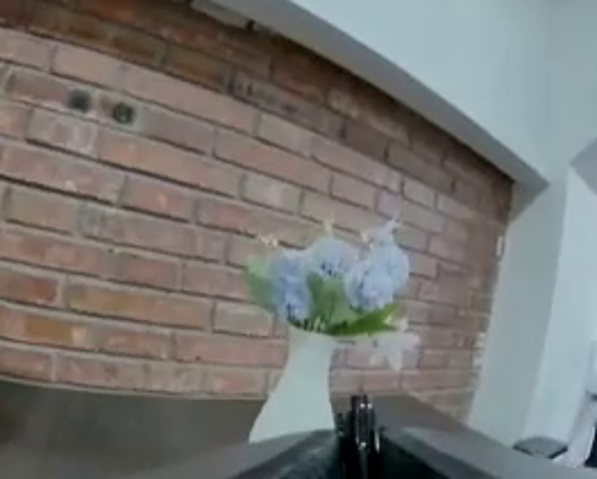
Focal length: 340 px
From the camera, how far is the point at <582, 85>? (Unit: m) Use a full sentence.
In this image, the depth of the point at <582, 85> is roughly 0.799 m.

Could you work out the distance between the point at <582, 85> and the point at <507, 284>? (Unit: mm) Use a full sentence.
In the real scene, the point at <582, 85> and the point at <507, 284> are separated by 685 mm, point to point.

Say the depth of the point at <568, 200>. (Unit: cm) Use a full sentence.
From where the picture was taken, the point at <568, 200> is about 82.9 cm away.

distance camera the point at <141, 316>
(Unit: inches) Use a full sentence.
In camera coordinates, the point at <141, 316> has a depth of 21.6 in.

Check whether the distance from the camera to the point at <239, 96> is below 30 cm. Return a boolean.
False

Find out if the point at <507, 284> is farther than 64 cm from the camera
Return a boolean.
True

